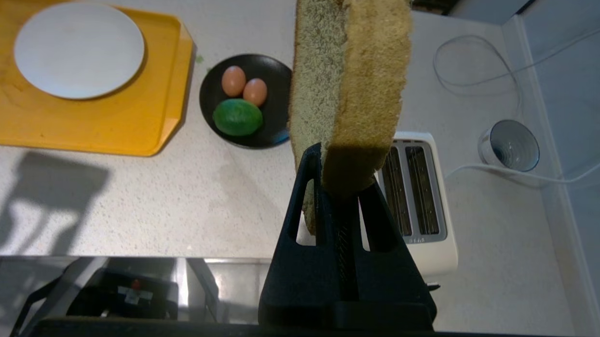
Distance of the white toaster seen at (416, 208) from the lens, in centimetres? That's 43.6 cm.
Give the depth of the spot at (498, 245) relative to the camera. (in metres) The spot at (498, 245) sits about 0.621 m away.
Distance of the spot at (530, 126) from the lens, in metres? Depth: 0.721 m.
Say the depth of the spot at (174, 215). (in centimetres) 52.5 cm from the camera.
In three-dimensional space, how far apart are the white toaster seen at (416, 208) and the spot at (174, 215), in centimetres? Somewhere around 38.7 cm.
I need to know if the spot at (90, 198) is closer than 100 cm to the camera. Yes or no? Yes.
